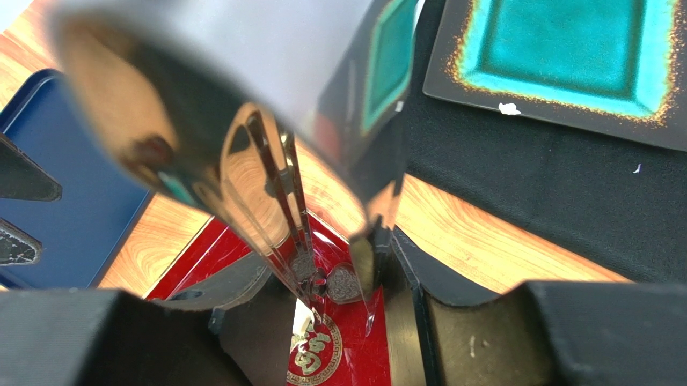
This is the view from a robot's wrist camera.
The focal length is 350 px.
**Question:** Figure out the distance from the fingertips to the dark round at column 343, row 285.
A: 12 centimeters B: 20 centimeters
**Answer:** A

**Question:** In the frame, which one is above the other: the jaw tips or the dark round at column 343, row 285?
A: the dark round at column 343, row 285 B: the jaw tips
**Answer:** B

